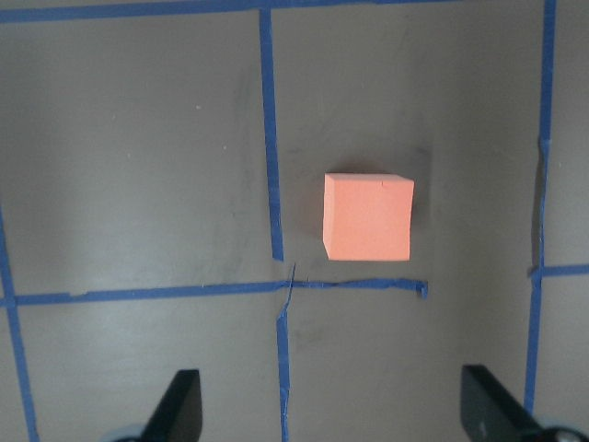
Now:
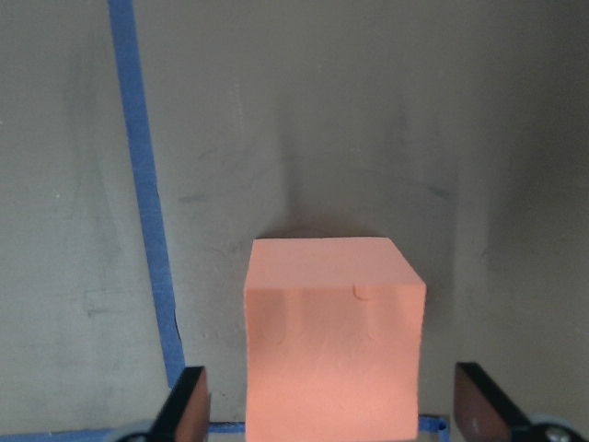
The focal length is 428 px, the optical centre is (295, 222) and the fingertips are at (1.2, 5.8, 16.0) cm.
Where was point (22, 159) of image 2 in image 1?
[209, 127]
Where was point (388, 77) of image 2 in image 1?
[397, 91]
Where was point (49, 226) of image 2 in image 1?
[218, 164]
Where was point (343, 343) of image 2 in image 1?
[373, 211]
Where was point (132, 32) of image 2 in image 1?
[271, 64]
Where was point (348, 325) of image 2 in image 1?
[376, 201]
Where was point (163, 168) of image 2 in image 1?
[280, 134]
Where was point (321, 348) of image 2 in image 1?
[364, 213]
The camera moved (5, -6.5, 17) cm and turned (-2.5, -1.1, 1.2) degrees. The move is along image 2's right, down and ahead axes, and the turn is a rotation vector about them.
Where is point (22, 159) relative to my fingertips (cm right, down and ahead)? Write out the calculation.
Same point in image 1: (209, 127)
Lens distortion: small
Corrected for the turn = (209, 127) rotated by (2.5, 1.1, -1.2) degrees = (214, 109)
Disparity in x = 214 - 22 = 192 px
Pixels from centre = 214 - 295 = -81 px
Depth = (focal length · move right - pixels from centre · move ahead) / disparity = (428 · 5 - (-81) · 17) / 192 = (2140 - (-1377)) / 192 = 3517 / 192 = 18.3 cm
Right of the camera = (x - centre x) · depth / focal length = (22 - 295) · 18.3 / 428 = -11.7 cm
Down from the camera = (y - centre y) · depth / focal length = (159 - 222) · 18.3 / 428 = -2.7 cm
From the fingertips = (right, down, depth) - fingertips = (-11.7, -2.7, 18.3) - (1.2, 5.8, 16.0) = (-12.9, -8.5, 2.3) cm
Is that point where the fingertips would close? no
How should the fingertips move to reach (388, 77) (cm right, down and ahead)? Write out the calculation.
Same point in image 1: (397, 91)
Lens distortion: small
Corrected for the turn = (397, 91) rotated by (2.5, 1.1, -1.2) degrees = (404, 67)
Disparity in x = 404 - 388 = 16 px
Pixels from centre = 404 - 295 = 109 px
Depth = (focal length · move right - pixels from centre · move ahead) / disparity = (428 · 5 - 109 · 17) / 16 = (2140 - 1853) / 16 = 287 / 16 = 17.9 cm
Right of the camera = (x - centre x) · depth / focal length = (388 - 295) · 17.9 / 428 = 3.9 cm
Down from the camera = (y - centre y) · depth / focal length = (77 - 222) · 17.9 / 428 = -6.1 cm
From the fingertips = (right, down, depth) - fingertips = (3.9, -6.1, 17.9) - (1.2, 5.8, 16.0) = (2.7, -11.9, 1.9) cm
Is that point where the fingertips would close? no
